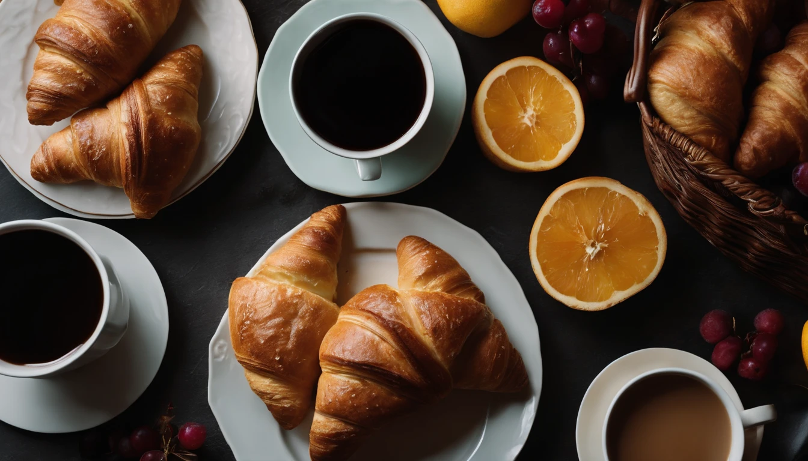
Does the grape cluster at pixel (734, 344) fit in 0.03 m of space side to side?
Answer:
no
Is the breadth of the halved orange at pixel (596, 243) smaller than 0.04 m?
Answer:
no
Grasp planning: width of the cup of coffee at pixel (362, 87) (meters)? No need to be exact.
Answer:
0.09 m
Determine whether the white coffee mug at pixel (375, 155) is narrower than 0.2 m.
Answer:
yes
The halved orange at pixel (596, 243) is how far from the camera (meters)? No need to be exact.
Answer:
0.48 m
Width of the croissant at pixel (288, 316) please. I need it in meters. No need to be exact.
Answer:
0.06 m
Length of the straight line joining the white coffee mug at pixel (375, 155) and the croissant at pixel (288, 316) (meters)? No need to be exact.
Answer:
0.11 m
